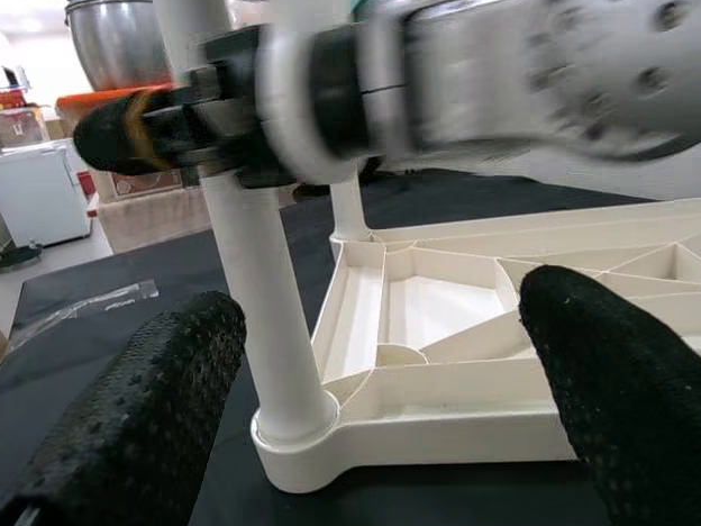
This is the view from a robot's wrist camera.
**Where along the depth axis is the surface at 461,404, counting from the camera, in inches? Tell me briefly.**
From the lens, the surface at 461,404 is about 11.1 in away.

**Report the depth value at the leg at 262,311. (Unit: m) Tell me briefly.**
From the viewpoint of this photo, the leg at 262,311 is 0.221 m away.

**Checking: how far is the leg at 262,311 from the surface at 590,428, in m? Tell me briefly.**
From the leg at 262,311 to the surface at 590,428 it is 0.168 m.

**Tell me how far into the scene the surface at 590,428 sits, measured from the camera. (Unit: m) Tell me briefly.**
From the lens, the surface at 590,428 is about 0.075 m away.

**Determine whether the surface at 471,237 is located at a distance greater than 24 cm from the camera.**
yep

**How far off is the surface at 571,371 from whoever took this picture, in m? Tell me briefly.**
From the viewpoint of this photo, the surface at 571,371 is 0.081 m away.

